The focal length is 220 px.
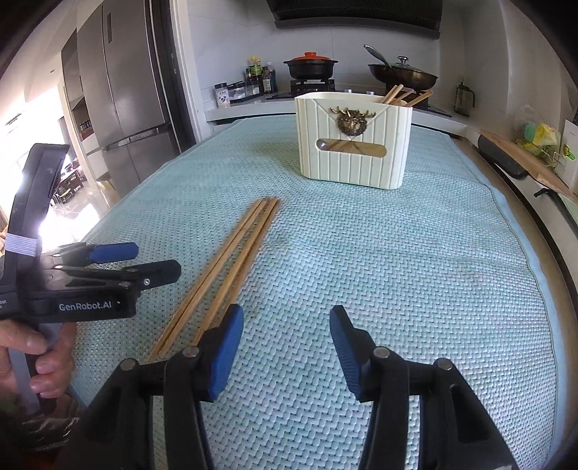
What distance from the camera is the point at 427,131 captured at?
0.523 metres

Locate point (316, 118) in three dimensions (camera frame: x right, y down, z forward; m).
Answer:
(0.040, -0.170, 0.250)

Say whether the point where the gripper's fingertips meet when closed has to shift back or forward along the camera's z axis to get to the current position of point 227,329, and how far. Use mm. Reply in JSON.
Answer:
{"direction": "back", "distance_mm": 36}

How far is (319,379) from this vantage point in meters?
0.130

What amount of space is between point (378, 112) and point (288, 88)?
115.4cm

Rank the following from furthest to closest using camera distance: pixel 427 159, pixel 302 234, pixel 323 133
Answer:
pixel 427 159 > pixel 323 133 > pixel 302 234

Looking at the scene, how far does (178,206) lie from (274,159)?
188mm

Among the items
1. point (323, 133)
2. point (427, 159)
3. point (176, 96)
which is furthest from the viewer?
point (176, 96)

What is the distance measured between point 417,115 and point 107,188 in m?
2.070

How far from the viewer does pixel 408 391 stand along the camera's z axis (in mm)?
52

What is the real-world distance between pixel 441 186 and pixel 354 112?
193 millimetres

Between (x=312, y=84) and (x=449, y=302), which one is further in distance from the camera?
(x=312, y=84)

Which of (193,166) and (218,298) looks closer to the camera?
(218,298)

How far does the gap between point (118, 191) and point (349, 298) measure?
1777 mm

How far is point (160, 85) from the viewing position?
0.638 metres

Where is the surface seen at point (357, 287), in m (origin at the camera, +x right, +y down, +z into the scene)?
(0.061, 0.032, 0.180)

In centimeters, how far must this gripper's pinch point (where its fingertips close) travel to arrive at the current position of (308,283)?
6.3

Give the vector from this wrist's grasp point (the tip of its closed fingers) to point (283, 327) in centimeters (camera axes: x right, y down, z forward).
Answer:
(-0.3, 2.2, 3.3)

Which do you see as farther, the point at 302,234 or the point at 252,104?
the point at 252,104

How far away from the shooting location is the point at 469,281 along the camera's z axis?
0.162 m

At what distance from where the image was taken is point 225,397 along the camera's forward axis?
4.84 inches

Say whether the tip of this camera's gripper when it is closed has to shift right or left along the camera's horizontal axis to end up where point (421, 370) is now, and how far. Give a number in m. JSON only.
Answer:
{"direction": "right", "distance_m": 0.051}

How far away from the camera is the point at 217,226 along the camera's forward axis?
26.2 cm

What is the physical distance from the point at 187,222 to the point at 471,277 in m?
0.344

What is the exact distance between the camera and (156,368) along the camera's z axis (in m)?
0.068

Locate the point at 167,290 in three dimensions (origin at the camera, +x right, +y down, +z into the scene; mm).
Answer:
(-117, 40, 197)

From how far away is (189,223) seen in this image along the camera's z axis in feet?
0.897
